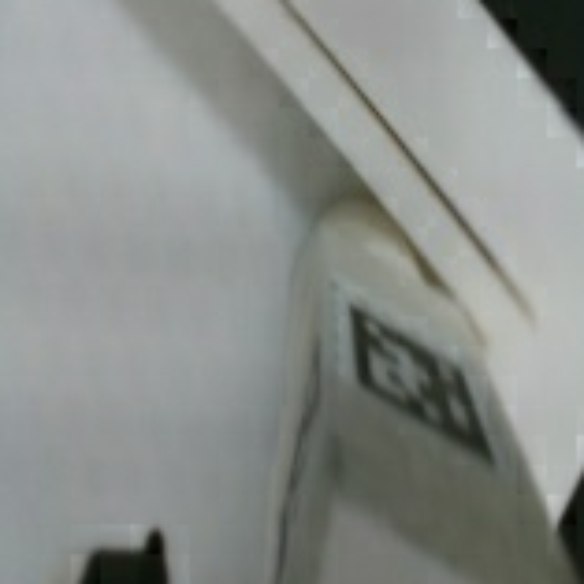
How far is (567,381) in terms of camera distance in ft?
0.401

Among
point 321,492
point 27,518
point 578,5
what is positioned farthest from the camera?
point 27,518

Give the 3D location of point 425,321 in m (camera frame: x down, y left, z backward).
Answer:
(0.003, -0.026, -0.110)

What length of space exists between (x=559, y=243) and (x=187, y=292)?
87 millimetres

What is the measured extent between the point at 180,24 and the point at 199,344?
1.72 inches

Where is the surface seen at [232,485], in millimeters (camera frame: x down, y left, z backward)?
(28, 15, -156)

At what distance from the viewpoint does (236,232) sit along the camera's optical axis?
14.5 centimetres

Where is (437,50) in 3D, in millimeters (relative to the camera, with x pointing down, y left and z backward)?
(-27, -29, -113)

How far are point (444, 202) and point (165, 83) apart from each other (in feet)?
0.218

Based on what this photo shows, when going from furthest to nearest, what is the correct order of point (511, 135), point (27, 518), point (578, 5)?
point (27, 518)
point (578, 5)
point (511, 135)

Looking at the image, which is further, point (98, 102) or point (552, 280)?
point (98, 102)

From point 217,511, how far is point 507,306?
0.080 meters

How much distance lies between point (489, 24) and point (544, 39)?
0.035 m

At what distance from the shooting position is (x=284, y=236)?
145mm

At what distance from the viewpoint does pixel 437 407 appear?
85 mm

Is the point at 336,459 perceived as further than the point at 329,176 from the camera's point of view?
No

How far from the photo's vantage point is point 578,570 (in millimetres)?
161

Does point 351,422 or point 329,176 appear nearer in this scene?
point 351,422

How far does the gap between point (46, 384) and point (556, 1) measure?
0.136m

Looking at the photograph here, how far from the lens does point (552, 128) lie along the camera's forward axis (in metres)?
0.115

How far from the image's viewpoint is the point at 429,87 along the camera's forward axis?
0.114m

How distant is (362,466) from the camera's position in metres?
0.064

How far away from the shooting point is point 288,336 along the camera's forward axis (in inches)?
5.77
